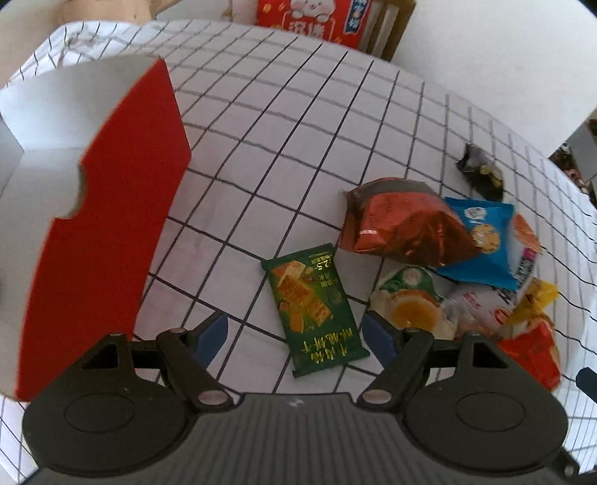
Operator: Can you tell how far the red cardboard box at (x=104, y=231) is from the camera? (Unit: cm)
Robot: 12.7 centimetres
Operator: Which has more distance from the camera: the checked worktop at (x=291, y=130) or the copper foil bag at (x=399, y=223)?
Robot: the checked worktop
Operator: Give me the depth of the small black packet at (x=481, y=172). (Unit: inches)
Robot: 8.6 inches
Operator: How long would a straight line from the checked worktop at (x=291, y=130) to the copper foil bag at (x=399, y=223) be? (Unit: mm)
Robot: 147 millimetres
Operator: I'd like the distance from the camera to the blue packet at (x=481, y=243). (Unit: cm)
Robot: 17.5 centimetres
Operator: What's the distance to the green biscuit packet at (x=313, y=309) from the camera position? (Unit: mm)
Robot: 180 millimetres
